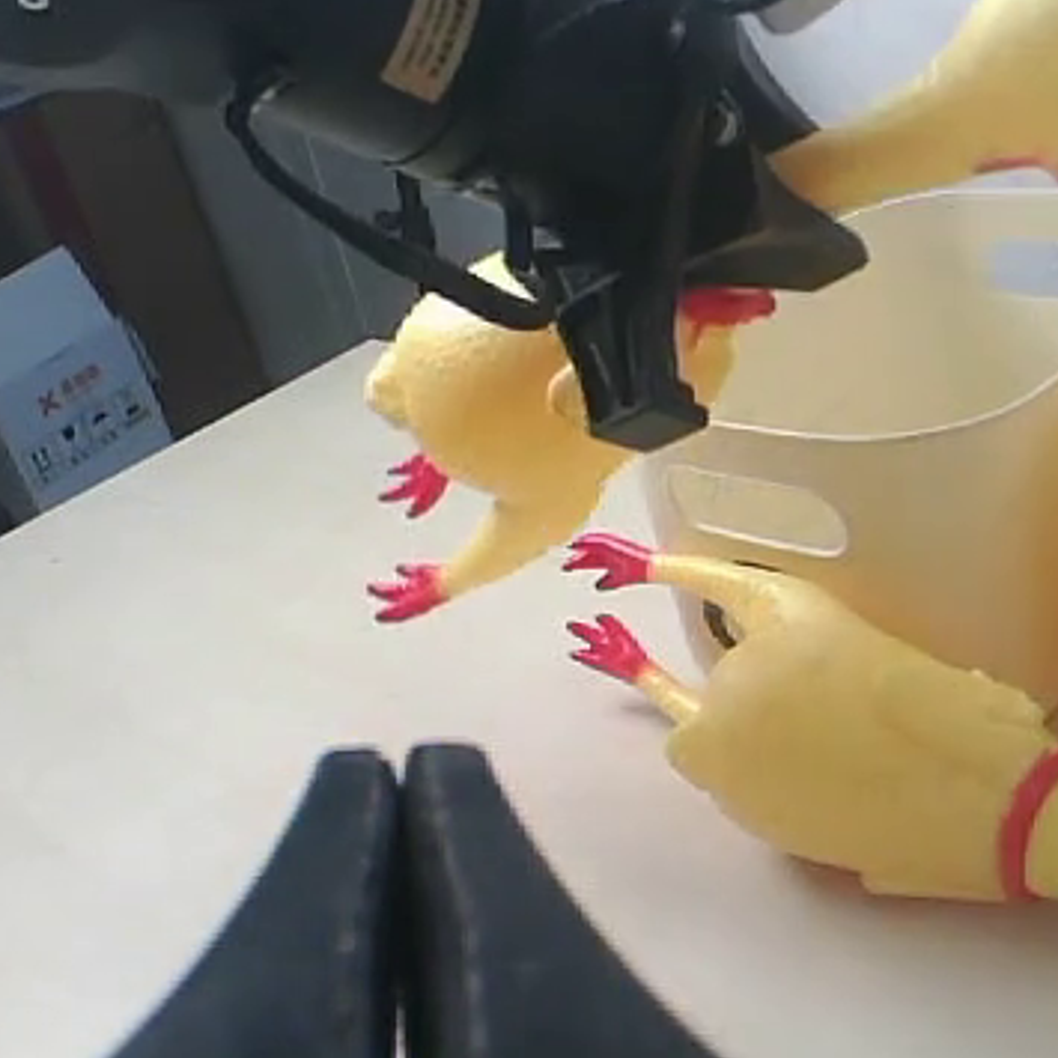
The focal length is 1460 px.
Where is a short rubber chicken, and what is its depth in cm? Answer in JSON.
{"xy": [892, 767], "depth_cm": 47.2}
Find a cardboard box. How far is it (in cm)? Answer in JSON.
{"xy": [37, 403], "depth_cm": 201.7}
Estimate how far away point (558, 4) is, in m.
0.339
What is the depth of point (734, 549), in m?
0.563
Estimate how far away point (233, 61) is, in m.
0.320
